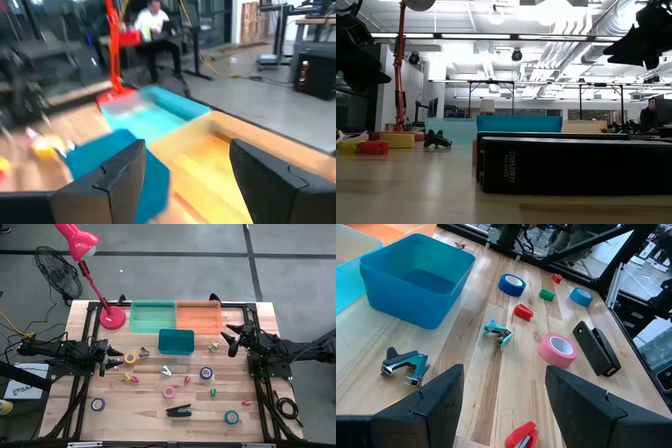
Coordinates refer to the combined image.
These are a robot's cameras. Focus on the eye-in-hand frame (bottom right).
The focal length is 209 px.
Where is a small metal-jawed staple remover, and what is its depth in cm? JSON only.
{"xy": [405, 363], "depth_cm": 23.7}
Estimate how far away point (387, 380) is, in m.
0.232
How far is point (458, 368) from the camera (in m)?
0.100
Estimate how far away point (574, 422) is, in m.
0.079
